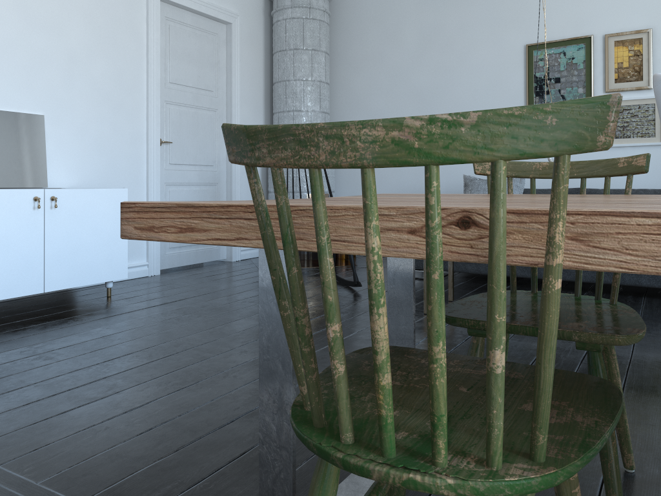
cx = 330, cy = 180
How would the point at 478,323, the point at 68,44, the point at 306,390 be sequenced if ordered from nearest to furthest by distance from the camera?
the point at 306,390 → the point at 478,323 → the point at 68,44

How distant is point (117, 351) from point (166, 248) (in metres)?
2.46

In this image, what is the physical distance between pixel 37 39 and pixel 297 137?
3944mm

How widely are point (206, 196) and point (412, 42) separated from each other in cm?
257

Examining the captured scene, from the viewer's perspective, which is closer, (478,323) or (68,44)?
(478,323)

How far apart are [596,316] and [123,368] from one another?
1.84 m

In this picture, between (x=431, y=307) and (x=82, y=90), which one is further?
(x=82, y=90)

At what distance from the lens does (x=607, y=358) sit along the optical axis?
1431mm

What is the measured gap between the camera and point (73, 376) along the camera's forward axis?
2.23 m

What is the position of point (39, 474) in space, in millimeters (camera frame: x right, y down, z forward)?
(-752, 760, 1469)

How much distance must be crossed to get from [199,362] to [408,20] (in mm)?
4378

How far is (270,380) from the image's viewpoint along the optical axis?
43.7 inches

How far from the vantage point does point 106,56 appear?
4.39 m

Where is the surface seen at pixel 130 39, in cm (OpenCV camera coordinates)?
(-161, -114, 459)

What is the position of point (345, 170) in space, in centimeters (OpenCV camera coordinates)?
(16, -11, 617)

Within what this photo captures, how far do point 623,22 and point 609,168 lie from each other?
3.92 meters

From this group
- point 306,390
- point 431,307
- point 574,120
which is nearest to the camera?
point 574,120

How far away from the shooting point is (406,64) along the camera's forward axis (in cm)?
581

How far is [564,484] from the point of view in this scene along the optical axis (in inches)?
33.9

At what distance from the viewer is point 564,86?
503 cm

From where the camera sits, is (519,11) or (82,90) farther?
(519,11)

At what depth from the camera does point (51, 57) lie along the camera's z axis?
4.00 metres

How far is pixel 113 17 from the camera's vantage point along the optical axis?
445cm
